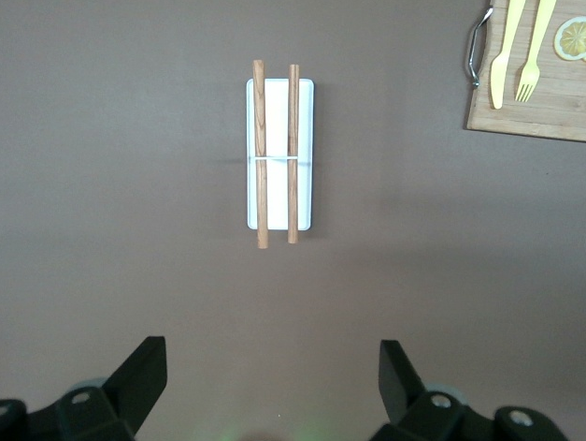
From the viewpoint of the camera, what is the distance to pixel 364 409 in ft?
2.21

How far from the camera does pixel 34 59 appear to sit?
0.58 metres

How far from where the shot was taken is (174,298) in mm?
649

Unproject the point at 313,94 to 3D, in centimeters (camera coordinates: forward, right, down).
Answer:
(57.4, 3.3, -20.0)

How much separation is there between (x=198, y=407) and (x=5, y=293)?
41.3 centimetres

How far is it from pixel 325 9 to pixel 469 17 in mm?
219

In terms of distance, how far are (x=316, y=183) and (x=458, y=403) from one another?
1.677ft

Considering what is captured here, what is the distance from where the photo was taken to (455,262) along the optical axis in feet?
2.02

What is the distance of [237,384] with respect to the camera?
676mm

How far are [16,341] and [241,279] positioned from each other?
447mm

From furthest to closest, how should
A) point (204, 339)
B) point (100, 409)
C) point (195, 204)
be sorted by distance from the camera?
point (204, 339), point (195, 204), point (100, 409)

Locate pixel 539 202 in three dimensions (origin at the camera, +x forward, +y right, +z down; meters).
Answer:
(0.592, 0.409, -0.030)

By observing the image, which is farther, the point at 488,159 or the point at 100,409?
the point at 488,159

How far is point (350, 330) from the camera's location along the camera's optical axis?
64.7cm

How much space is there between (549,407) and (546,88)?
22.26 inches

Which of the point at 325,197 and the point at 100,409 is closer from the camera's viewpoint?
the point at 100,409

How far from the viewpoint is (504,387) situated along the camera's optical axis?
65.5 centimetres

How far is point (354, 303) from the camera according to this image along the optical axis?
0.64 m

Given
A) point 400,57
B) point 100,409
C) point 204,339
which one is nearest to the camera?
point 100,409

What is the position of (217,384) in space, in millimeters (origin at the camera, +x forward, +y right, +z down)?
(678, -142, 308)

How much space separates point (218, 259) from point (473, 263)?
0.44 meters

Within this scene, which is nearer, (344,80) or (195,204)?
(344,80)

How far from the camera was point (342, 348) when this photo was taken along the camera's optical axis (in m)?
0.65
